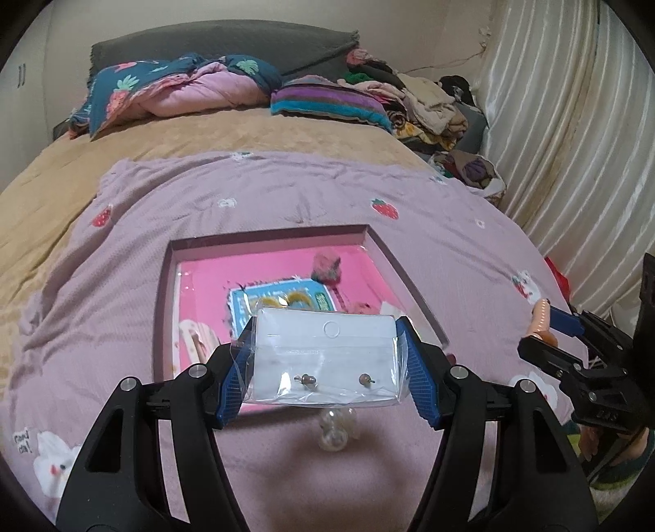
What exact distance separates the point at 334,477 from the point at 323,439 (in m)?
0.046

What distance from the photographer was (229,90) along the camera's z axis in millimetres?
913

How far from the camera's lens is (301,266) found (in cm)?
35.1

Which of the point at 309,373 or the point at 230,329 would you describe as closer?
the point at 309,373

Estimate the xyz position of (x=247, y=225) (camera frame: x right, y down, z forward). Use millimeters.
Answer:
(-125, -56, 384)

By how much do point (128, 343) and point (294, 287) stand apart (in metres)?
0.222

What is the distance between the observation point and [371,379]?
3.76 inches

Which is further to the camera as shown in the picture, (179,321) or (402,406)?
(179,321)

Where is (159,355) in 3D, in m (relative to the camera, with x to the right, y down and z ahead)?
(-0.161, 0.091, 0.190)

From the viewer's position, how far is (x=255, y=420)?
0.638 ft

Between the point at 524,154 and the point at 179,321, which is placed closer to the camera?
the point at 179,321

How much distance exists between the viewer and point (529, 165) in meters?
1.169

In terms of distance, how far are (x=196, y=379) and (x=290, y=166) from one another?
1.857 ft

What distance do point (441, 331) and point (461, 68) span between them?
91.90 inches

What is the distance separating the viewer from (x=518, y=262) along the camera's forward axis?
467 millimetres

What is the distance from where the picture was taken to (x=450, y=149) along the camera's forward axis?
1.646 m

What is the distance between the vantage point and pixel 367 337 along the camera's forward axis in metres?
0.105

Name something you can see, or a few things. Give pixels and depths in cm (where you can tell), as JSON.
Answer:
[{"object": "clear plastic packet", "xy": [326, 360]}, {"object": "lilac blanket", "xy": [409, 246], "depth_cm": 43.2}, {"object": "blue-bordered packet", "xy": [283, 303]}, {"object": "shallow box", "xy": [270, 240], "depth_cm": 35.0}]
